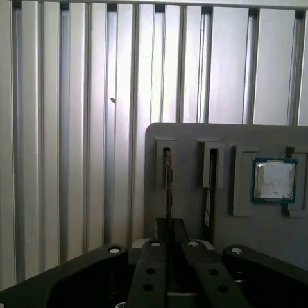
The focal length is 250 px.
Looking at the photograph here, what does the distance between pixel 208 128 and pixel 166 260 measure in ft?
0.43

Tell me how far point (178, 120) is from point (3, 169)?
15.8cm

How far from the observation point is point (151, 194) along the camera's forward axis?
215 millimetres

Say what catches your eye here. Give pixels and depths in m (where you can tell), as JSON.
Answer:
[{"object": "grey tray", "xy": [304, 250], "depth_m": 0.221}, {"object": "CPU", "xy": [273, 179], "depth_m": 0.204}, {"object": "ram", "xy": [167, 185]}, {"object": "tabletop", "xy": [40, 129], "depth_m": 0.218}]

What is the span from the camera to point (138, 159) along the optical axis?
8.66 inches

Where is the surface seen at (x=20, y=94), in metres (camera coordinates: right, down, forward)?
(-0.114, -0.051, 0.214)

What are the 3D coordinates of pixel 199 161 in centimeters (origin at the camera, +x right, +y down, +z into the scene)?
(3.8, 0.6, 21.1)

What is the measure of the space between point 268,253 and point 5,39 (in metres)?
0.29

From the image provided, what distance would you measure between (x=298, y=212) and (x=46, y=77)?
23.9 centimetres

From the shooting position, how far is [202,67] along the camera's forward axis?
21.5 centimetres

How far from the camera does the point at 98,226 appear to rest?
0.22 m

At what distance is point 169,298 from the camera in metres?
0.08

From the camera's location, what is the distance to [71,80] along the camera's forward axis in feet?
0.70

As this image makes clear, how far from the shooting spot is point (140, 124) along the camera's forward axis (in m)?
0.22

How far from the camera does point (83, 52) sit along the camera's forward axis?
212 mm
